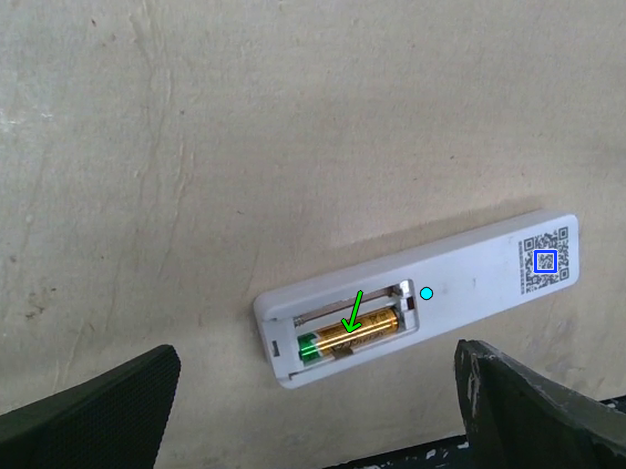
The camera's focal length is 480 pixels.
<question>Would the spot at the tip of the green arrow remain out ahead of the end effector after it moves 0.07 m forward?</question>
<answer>No.</answer>
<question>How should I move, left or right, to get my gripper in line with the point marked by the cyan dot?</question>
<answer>Right.</answer>
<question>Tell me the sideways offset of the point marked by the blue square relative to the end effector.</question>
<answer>Right 0.097 m.</answer>
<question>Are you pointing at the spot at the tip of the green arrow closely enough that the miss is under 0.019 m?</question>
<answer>No.</answer>
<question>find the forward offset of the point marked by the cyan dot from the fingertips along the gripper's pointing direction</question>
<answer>0.042 m.</answer>
